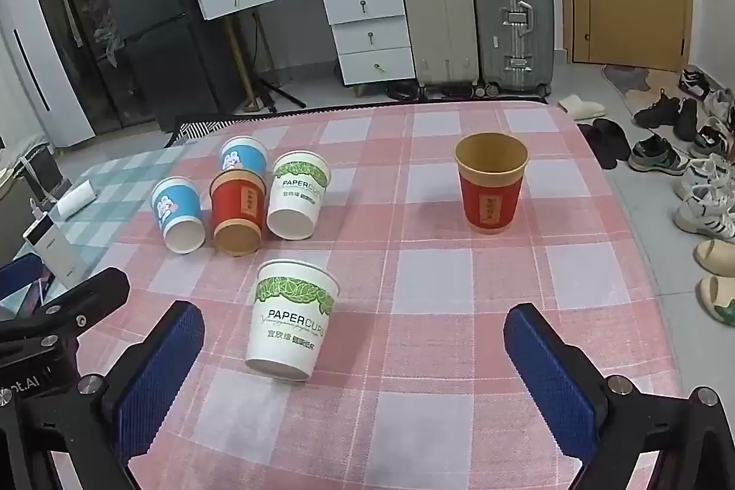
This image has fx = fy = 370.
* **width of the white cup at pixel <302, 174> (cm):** 6
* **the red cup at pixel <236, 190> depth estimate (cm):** 41
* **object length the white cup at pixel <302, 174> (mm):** 106
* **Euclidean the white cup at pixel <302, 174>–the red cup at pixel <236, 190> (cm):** 8
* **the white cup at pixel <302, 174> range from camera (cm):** 41
